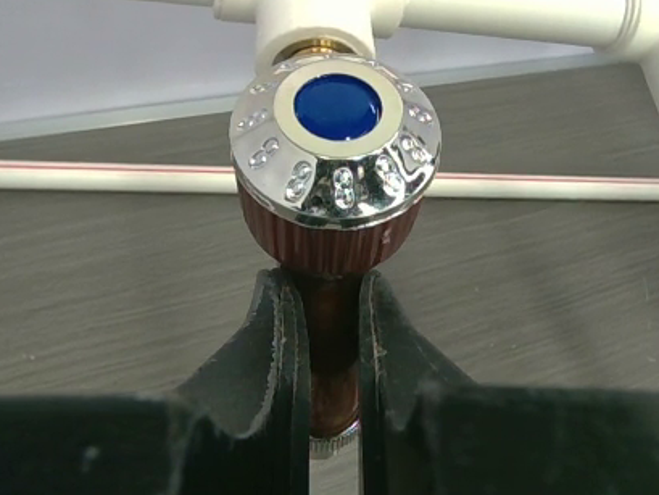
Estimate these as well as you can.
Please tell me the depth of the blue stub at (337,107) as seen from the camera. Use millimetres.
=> 110 mm
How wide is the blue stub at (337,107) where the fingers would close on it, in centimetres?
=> 1.5 cm
